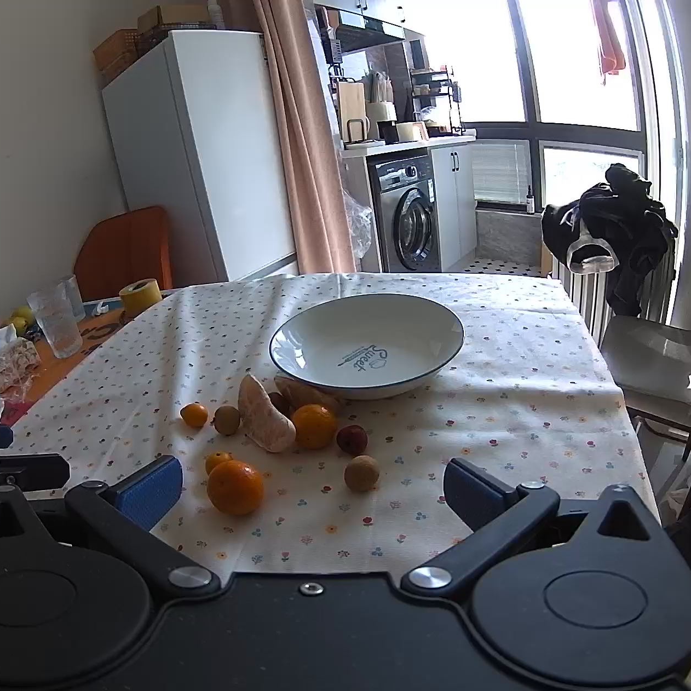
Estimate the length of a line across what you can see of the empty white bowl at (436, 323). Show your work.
Physical size ≈ 20.1 cm
Edges: (269, 351), (463, 342)
Size in the image = √((463 − 269)² + (351 − 342)²) = 194 px
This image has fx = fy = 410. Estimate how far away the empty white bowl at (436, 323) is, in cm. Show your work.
Depth = focal length × physical size / size in the image = 410 × 20.1 / 194 = 42.5 cm
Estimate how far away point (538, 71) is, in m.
1.857
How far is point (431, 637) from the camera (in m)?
0.043
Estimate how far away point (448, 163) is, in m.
2.229
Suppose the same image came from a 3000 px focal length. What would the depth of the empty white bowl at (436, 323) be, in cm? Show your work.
Depth = focal length × physical size / size in the image = 3000 × 20.1 / 194 = 310.8 cm
